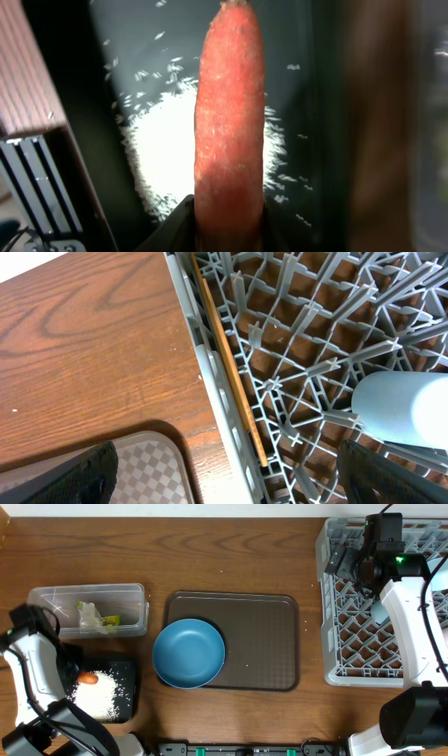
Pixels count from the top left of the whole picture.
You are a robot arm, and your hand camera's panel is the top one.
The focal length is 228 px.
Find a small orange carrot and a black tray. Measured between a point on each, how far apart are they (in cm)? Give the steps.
Small orange carrot: pixel (230, 111), depth: about 7.0 cm
Black tray: pixel (105, 83), depth: about 19.0 cm
Gap in the image plane: about 10.7 cm
Depth gap = 19.0 - 7.0 = 12.0 cm
Straight-line distance = sqrt(gap in the image plane^2 + depth gap^2) = sqrt(10.7^2 + 12.0^2) = 16.1 cm
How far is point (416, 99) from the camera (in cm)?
16.8
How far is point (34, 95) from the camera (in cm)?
20.5
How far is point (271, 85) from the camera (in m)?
0.176
